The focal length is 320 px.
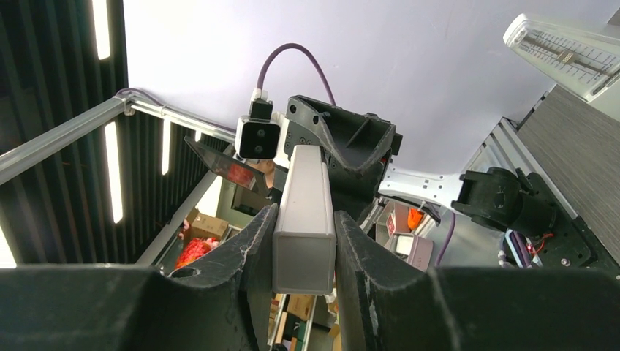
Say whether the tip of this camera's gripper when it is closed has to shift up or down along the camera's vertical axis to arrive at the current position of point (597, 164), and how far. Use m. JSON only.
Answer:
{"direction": "up", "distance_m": 0.034}

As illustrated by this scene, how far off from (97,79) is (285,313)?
9.789 ft

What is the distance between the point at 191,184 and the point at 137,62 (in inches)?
157.48

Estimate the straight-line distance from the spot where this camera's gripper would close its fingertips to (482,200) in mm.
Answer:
416

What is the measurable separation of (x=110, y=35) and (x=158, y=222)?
2.59 meters

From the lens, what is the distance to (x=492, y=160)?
0.72m

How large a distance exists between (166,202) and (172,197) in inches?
5.15

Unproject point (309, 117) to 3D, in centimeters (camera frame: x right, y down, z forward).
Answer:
(-0.2, -5.1, 27.0)

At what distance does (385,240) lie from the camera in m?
1.17

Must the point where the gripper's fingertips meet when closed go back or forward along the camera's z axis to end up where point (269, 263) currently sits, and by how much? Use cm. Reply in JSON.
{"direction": "back", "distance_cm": 4.9}

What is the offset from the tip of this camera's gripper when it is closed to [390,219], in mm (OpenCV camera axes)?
(297, 141, 1029)

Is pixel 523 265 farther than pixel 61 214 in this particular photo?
No

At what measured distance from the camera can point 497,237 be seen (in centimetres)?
60.8

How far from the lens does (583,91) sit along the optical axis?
0.43 m

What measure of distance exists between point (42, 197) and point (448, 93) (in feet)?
9.02

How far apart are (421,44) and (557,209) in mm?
407

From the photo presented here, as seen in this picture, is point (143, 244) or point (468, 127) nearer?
point (468, 127)

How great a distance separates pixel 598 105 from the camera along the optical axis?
1.397 ft

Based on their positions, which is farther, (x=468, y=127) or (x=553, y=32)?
(x=468, y=127)

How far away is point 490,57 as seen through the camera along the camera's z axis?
658 mm

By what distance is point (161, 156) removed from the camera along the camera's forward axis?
371.6 centimetres

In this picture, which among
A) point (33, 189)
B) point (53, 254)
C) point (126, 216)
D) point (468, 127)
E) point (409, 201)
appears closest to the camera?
point (468, 127)

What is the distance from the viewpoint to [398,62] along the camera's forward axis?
0.70 metres

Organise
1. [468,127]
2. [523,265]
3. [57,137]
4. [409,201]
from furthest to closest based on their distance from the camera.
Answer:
1. [409,201]
2. [468,127]
3. [57,137]
4. [523,265]

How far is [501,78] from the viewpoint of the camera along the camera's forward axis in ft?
2.23

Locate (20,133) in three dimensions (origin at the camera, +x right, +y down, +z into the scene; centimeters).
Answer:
(-177.6, -26.3, 190.6)

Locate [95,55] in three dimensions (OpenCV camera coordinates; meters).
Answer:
(-1.502, -0.842, 2.171)
